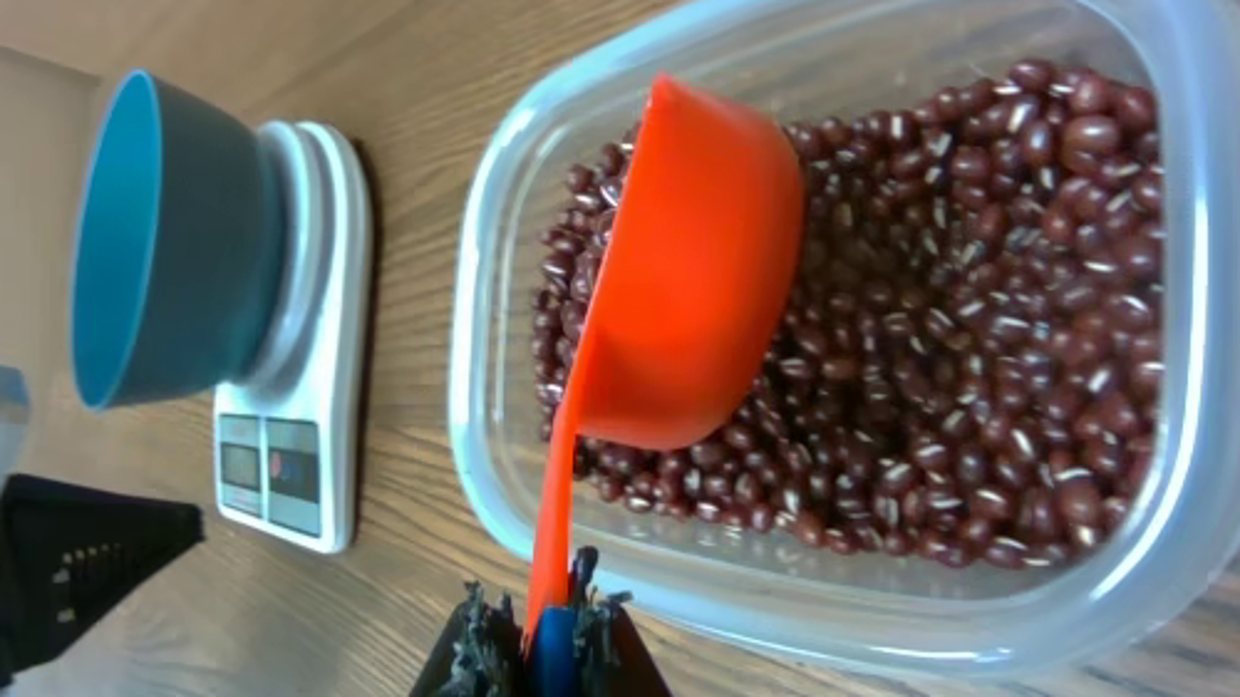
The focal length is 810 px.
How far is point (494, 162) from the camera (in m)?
0.201
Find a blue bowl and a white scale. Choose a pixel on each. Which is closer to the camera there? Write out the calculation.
Blue bowl: pixel (184, 214), depth ≈ 33.6 cm
White scale: pixel (283, 412), depth ≈ 41.1 cm
Depths: 33.6 < 41.1
Closer to the camera: blue bowl
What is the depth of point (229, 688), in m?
0.478
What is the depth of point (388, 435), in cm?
37.2
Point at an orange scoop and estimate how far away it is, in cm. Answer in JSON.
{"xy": [703, 254], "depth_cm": 12.9}
